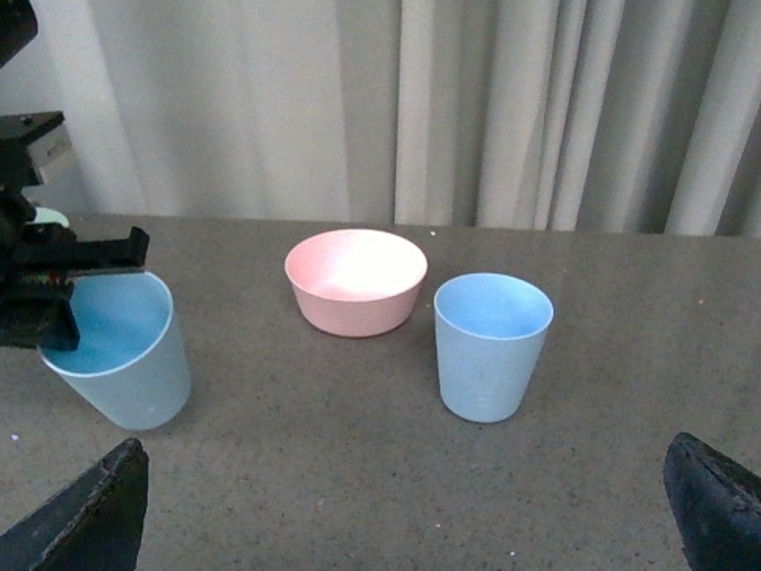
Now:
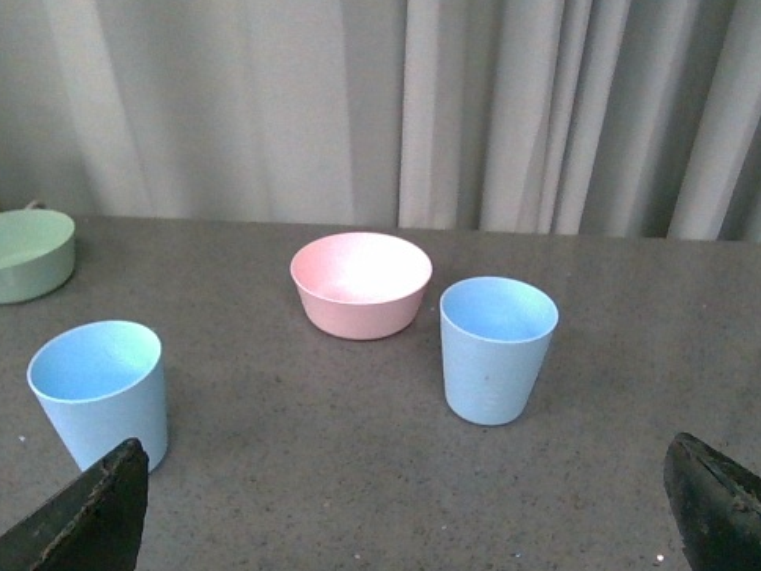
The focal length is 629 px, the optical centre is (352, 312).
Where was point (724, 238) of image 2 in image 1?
[721, 233]
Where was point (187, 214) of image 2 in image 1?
[182, 211]
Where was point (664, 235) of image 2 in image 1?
[661, 231]
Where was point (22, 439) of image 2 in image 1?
[15, 438]
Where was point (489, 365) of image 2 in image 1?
[484, 362]
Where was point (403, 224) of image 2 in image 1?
[399, 220]
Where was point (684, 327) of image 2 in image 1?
[681, 324]
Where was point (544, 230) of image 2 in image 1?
[541, 226]
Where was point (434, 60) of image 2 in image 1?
[429, 55]
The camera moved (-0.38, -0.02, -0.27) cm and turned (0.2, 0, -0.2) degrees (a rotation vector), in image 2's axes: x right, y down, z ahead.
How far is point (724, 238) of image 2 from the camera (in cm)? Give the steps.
In image 1: (721, 233)
Lens distortion: small
Without the rotation = (721, 233) rotated by (-0.2, 0, 0.2) degrees = (721, 237)
Parallax in x = 721 − 724 = -3 px, too small to triangulate
Depth ≈ 68.8 cm
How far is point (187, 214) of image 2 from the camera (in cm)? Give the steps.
In image 1: (182, 211)
Lens distortion: small
Without the rotation = (182, 211) rotated by (-0.2, 0, 0.2) degrees = (182, 213)
Parallax in x = 182 − 187 = -5 px, too small to triangulate
Depth ≈ 74.6 cm
